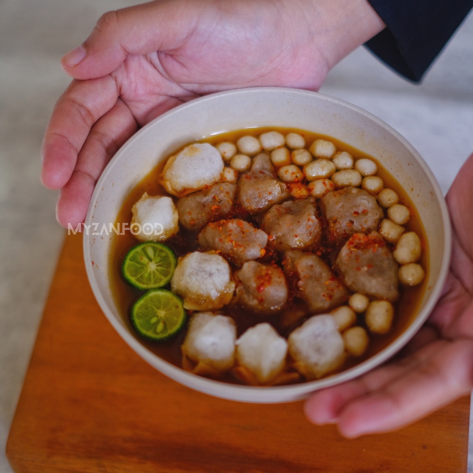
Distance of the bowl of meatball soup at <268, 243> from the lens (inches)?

about 14.1 inches

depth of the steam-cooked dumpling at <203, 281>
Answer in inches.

about 13.2 inches

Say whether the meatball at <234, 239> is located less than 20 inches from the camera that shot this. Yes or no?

yes

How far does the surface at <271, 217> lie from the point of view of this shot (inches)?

about 14.2 inches

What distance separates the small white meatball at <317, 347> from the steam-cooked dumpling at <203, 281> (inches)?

about 2.5 inches

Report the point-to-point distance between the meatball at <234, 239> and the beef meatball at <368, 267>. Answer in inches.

about 2.7 inches

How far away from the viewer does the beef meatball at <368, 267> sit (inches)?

about 13.3 inches

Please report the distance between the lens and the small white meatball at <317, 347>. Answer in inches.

about 12.4 inches

